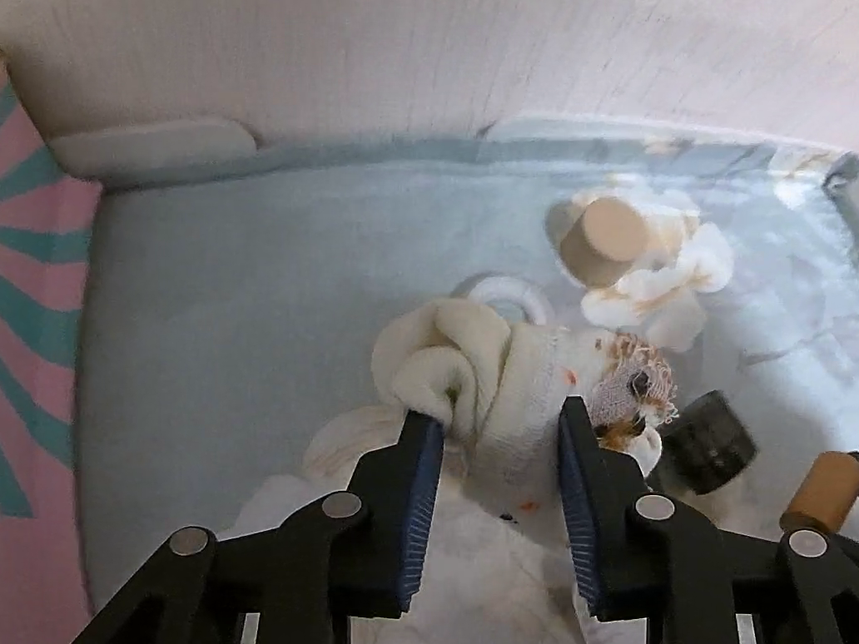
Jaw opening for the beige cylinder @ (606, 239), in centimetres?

About 3.2 centimetres across.

